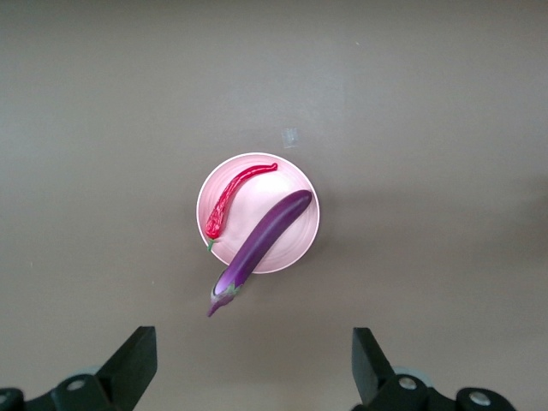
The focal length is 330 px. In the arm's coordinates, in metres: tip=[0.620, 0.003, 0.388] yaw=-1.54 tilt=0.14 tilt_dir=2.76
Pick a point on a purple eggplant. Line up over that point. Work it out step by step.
Purple eggplant: pixel (292, 205)
Where the gripper would land: (282, 199)
Error right in the picture ≈ 0.015 m
Error up in the picture ≈ -0.008 m
Picture right, in the arm's axes = (cos(yaw), sin(yaw)) = (cos(-1.54), sin(-1.54)) = (0.031, -1.000)
Picture up, in the arm's axes = (-sin(yaw), cos(yaw)) = (1.000, 0.031)
Move = error right × picture right + error up × picture up = 0.015 × (0.031, -1.000) + (-0.008) × (1.000, 0.031) = (-0.008, -0.015) m
Target = tip + move = (0.620, 0.003) + (-0.008, -0.015) = (0.612, -0.012) m
Distance to move = √((-0.008)² + (-0.015)²) = 0.017 m
Lined up before the move (within 0.02 m)? 0.017 < 0.02, so yes
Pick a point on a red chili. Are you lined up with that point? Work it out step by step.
Red chili: pixel (217, 217)
Where the gripper would land: (282, 199)
Error right in the picture ≈ -0.103 m
Error up in the picture ≈ -0.029 m
Picture right, in the arm's axes = (cos(yaw), sin(yaw)) = (cos(-1.54), sin(-1.54)) = (0.031, -1.000)
Picture up, in the arm's axes = (-sin(yaw), cos(yaw)) = (1.000, 0.031)
Move = error right × picture right + error up × picture up = -0.103 × (0.031, -1.000) + (-0.029) × (1.000, 0.031) = (-0.032, 0.102) m
Target = tip + move = (0.620, 0.003) + (-0.032, 0.102) = (0.588, 0.105) m
Distance to move = √((-0.032)² + 0.102²) = 0.107 m
Lined up (within 0.02 m)? 0.107 ≥ 0.02, so no
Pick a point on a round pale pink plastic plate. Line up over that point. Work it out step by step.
Round pale pink plastic plate: pixel (263, 190)
Where the gripper would land: (282, 199)
Error right in the picture ≈ -0.033 m
Error up in the picture ≈ 0.010 m
Picture right, in the arm's axes = (cos(yaw), sin(yaw)) = (cos(-1.54), sin(-1.54)) = (0.031, -1.000)
Picture up, in the arm's axes = (-sin(yaw), cos(yaw)) = (1.000, 0.031)
Move = error right × picture right + error up × picture up = -0.033 × (0.031, -1.000) + 0.010 × (1.000, 0.031) = (0.009, 0.033) m
Target = tip + move = (0.620, 0.003) + (0.009, 0.033) = (0.629, 0.036) m
Distance to move = √(0.009² + 0.033²) = 0.034 m
Lined up before the move (within 0.02 m)? 0.034 ≥ 0.02, so no
